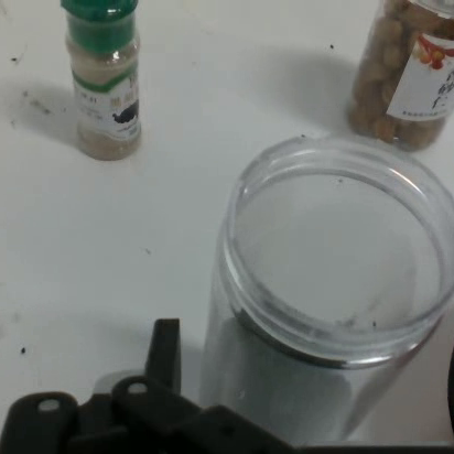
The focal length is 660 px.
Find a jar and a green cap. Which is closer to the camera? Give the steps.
Jar: at (348, 236), depth ≈ 17.3 cm
Green cap: at (100, 31), depth ≈ 31.9 cm
Depths: 17.3 < 31.9
Closer to the camera: jar
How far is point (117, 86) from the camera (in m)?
0.35
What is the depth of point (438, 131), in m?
0.41
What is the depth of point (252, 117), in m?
0.42
